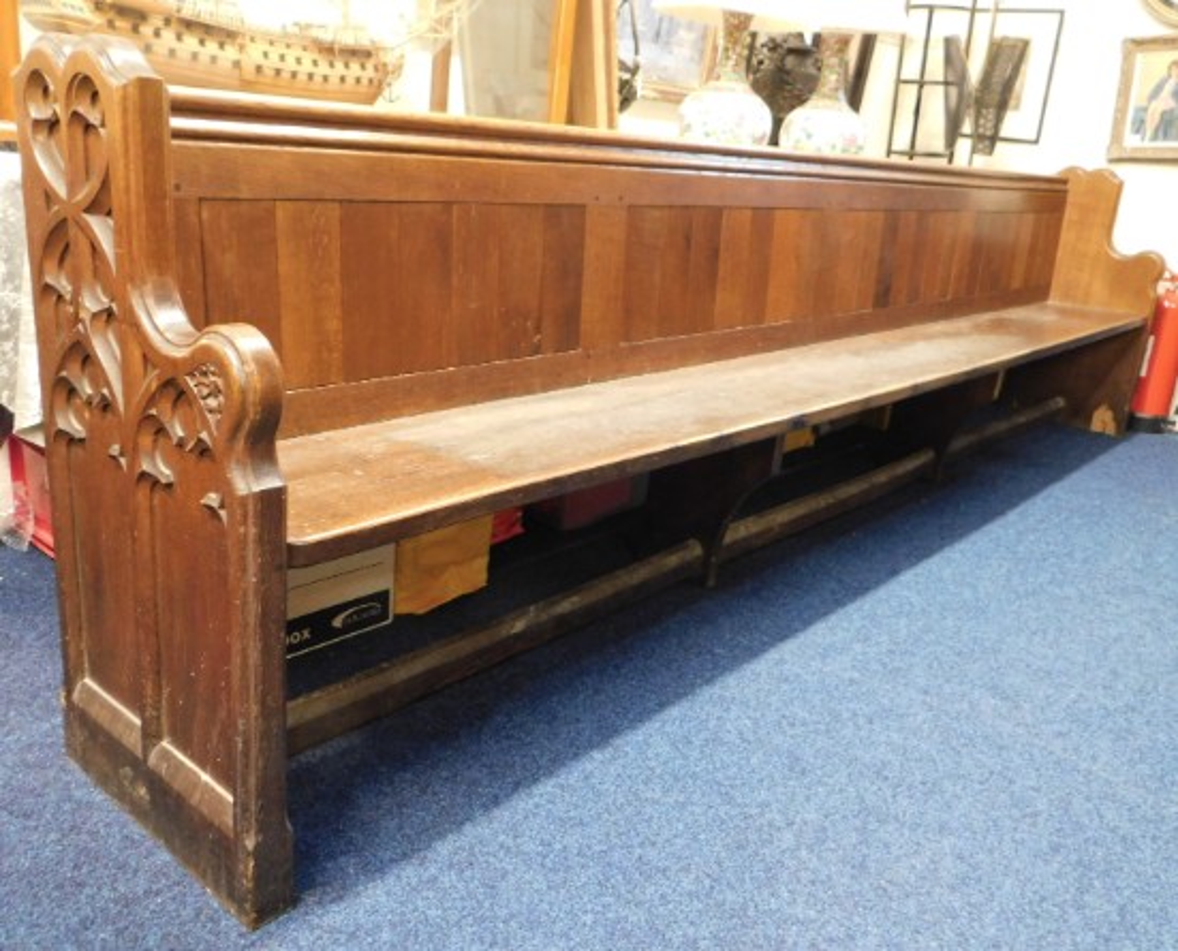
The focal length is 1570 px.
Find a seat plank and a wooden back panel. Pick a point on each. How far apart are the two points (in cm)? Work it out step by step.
Seat plank: pixel (631, 426), depth ≈ 417.3 cm
Wooden back panel: pixel (565, 255), depth ≈ 436.7 cm
Difference in the image plane ≈ 51.5 cm
Depth difference = 436.7 - 417.3 = 19.4 cm
Total distance = √(difference in the image plane² + depth difference²) = √(51.5² + 19.4²) = 55.0 cm
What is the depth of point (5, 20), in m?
4.18
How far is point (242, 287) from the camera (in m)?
3.64
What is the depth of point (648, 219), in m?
4.60
